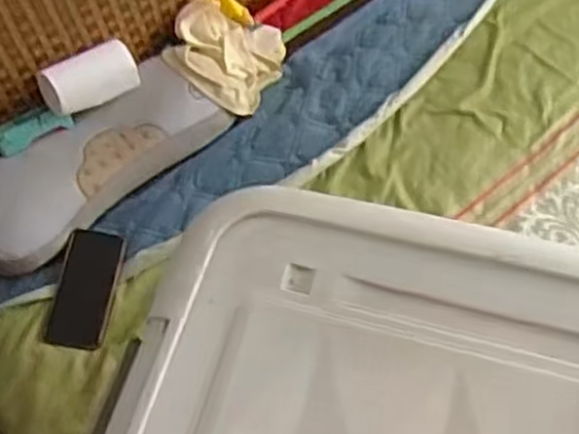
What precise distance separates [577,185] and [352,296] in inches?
23.42

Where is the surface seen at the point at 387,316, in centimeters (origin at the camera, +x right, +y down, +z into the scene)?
(7.8, 8.2, 58.8)

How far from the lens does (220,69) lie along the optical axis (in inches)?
44.18

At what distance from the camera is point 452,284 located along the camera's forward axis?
1.979 ft

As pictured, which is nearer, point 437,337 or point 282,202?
point 437,337

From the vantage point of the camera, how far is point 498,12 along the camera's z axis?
4.060ft

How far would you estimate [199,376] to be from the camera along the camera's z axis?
57.3cm

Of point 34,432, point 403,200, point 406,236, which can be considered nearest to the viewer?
point 406,236

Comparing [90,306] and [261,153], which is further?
[261,153]

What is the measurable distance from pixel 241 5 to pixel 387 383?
0.797m

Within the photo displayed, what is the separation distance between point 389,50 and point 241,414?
79.1cm

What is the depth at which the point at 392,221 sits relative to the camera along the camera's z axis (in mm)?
631

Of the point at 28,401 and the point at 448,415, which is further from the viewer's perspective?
the point at 28,401

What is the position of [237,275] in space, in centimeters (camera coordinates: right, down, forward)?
(-4.4, 5.1, 61.0)

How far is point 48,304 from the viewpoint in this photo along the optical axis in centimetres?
95.5

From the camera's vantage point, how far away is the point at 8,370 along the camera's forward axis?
0.890 metres

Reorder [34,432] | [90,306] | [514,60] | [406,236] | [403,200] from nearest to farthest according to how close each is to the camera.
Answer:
[406,236], [34,432], [90,306], [403,200], [514,60]

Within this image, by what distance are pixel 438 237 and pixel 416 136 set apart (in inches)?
20.28

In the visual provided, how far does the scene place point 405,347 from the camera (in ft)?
1.868

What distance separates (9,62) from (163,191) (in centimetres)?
28.0

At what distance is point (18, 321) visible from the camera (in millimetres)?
934

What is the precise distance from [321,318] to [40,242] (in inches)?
21.30

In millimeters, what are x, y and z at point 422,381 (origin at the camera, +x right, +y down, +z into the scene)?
(102, 128, 559)
